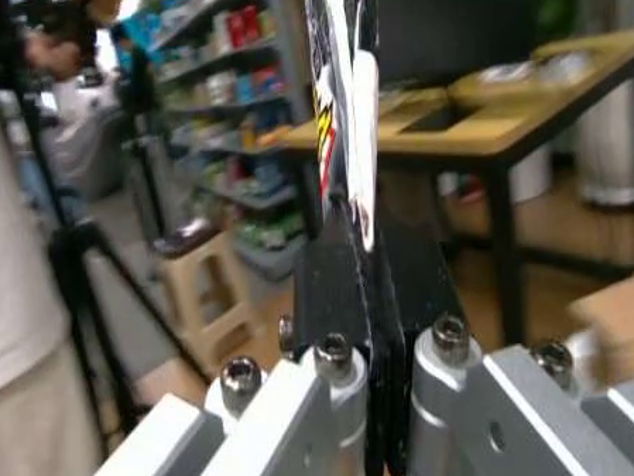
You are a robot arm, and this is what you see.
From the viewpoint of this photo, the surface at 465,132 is 1.103 m away.
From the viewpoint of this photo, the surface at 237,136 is 2.889 m away.
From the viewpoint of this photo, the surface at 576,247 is 2.098 m away.
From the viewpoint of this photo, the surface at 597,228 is 2.173 m away.
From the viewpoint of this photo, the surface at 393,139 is 1.266 m away.
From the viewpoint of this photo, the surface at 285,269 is 2.769 m away.
